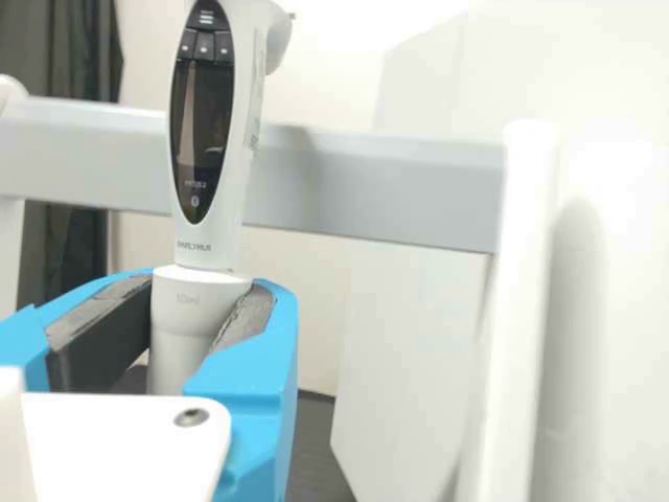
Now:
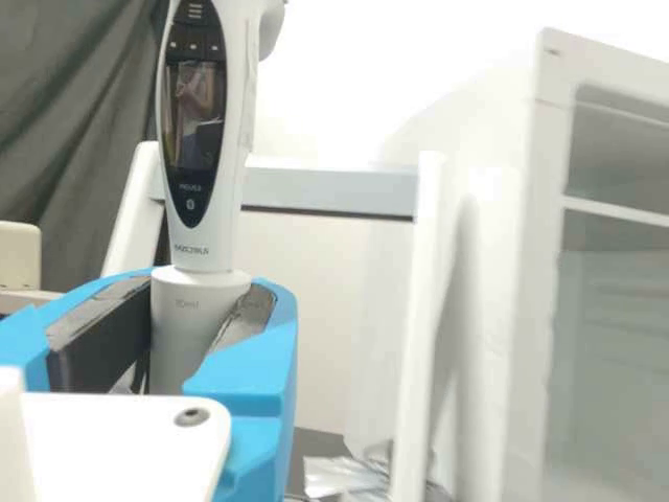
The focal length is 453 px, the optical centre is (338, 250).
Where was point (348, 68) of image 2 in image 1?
out of view
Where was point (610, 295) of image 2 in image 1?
out of view
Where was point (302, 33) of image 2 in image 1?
out of view
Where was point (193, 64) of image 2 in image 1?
moved
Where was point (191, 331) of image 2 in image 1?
moved
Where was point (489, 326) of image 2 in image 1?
[620, 462]
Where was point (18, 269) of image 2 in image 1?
out of view
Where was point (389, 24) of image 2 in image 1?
out of view
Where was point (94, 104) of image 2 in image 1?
out of view
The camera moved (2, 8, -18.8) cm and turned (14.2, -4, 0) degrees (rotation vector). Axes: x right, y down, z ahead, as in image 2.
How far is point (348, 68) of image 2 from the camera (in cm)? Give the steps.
Match in image 1: out of view, so can't triangulate
Depth by eye ≈ 108.5 cm
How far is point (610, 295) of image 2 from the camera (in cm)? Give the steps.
Match in image 1: out of view, so can't triangulate
Depth by eye ≈ 59.8 cm
